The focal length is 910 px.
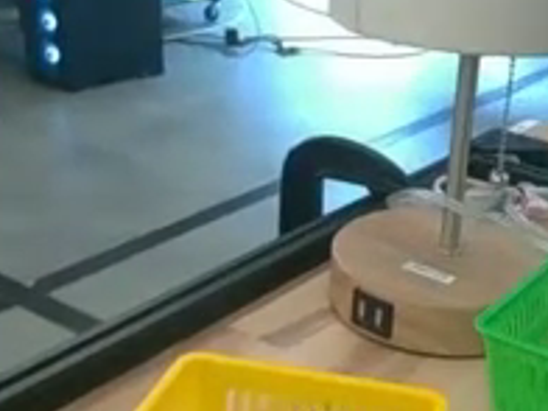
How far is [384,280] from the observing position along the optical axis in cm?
51.1

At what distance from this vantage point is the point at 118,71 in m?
3.84

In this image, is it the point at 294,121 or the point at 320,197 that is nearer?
the point at 320,197

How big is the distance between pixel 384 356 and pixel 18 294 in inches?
75.39

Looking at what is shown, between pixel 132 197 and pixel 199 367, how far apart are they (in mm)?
2492

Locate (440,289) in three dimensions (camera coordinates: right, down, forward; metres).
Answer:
(0.092, 0.046, 0.500)

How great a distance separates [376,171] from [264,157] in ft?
8.14

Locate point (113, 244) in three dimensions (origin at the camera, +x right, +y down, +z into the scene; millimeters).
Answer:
(-403, 109, 2553)

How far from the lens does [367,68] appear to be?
13.342 feet

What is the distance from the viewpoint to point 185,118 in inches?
137.38

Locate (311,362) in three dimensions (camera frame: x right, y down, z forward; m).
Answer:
(0.021, 0.084, 0.492)

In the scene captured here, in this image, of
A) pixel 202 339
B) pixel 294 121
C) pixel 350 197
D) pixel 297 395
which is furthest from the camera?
pixel 294 121

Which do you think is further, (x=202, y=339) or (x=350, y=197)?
(x=350, y=197)

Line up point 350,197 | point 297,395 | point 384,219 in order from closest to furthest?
1. point 297,395
2. point 384,219
3. point 350,197

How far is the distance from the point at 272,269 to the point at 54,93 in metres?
3.26

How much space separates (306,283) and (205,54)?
3.69 m

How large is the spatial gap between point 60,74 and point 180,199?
1128mm

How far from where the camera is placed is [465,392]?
0.46 m

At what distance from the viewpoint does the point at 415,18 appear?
43.1cm

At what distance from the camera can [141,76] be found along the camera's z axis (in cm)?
390.7

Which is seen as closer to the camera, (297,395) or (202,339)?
(297,395)

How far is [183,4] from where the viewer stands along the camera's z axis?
4.52m

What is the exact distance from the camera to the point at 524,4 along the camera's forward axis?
1.375 feet
